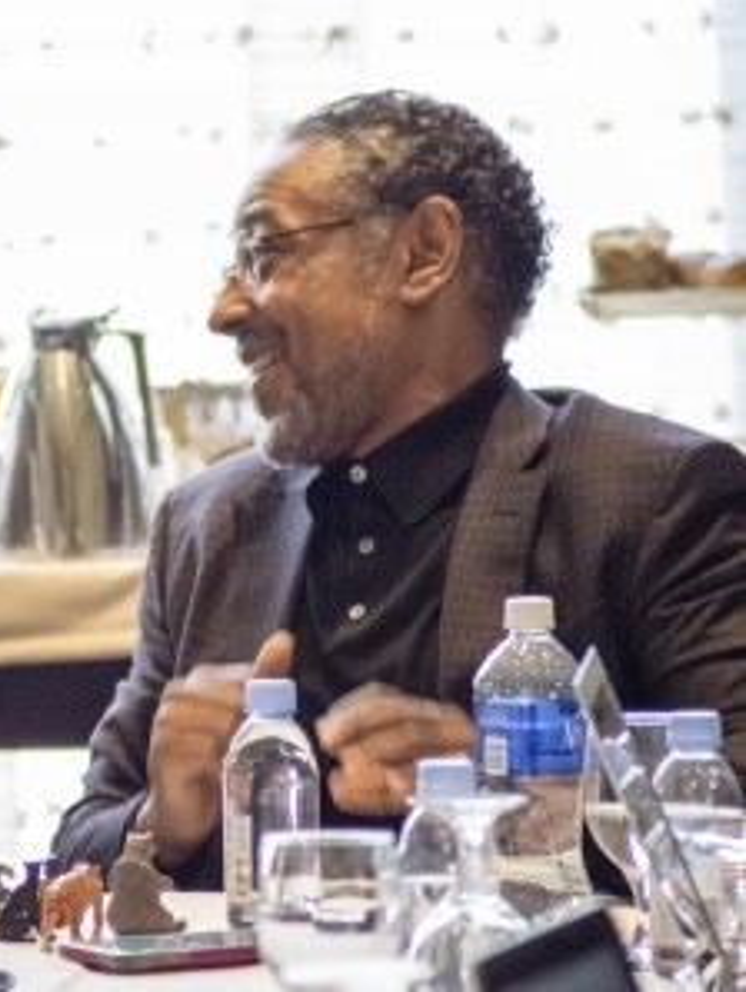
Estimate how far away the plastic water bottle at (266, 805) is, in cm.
388.9
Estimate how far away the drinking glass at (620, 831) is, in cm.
348.5
